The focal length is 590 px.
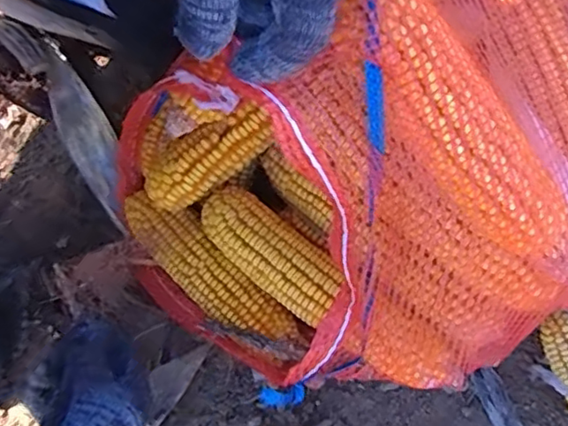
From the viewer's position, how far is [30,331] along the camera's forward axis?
543 mm

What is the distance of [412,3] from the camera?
0.947ft

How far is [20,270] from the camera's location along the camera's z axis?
567 mm

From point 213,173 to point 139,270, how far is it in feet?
0.357

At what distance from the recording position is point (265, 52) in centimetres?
26.2

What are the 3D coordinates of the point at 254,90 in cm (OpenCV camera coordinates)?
(-1.2, -5.7, 27.5)

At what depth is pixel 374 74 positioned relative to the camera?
0.292m

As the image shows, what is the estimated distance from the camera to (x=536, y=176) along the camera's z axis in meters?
0.313

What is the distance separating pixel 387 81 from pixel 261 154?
0.639 ft

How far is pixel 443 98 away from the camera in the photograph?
29.5cm

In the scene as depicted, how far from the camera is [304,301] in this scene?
43.0cm

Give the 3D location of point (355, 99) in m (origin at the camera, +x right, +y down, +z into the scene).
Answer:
(0.037, -0.058, 0.297)

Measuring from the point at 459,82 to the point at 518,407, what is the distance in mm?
323

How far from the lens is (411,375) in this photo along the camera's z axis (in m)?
0.396

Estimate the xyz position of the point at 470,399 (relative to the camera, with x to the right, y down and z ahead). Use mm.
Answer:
(160, 159, 489)

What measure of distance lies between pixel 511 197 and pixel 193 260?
26.5 cm

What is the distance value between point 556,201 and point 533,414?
9.92 inches

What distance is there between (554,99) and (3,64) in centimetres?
49.1
